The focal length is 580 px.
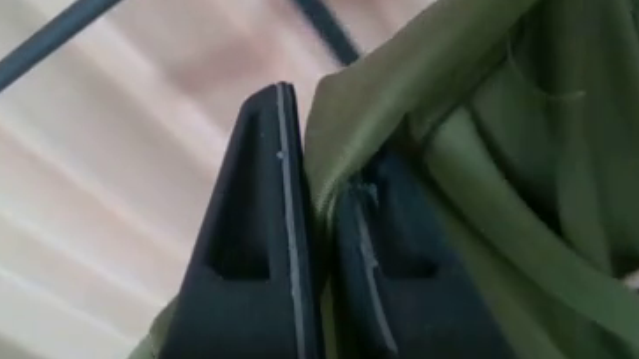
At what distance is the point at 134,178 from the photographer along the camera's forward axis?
2.931 ft

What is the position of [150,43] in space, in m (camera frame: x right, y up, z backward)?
(-0.214, 0.172, -0.688)

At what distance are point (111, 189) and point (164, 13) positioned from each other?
353 mm

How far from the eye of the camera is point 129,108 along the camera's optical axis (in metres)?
0.786

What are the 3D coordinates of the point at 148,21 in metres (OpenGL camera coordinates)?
(-0.211, 0.193, -0.668)

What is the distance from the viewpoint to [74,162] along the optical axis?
2.790 ft

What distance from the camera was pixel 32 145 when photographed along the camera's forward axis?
2.676 feet

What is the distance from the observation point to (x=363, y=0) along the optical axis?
0.692 metres

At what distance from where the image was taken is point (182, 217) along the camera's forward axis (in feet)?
3.191

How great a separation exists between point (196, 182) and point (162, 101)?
0.574ft

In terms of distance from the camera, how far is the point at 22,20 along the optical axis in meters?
0.668

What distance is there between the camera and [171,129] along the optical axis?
82.5cm

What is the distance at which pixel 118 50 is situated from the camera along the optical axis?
0.700 metres

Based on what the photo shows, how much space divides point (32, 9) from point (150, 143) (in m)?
0.266

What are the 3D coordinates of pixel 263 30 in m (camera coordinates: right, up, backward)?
(-0.072, 0.186, -0.694)
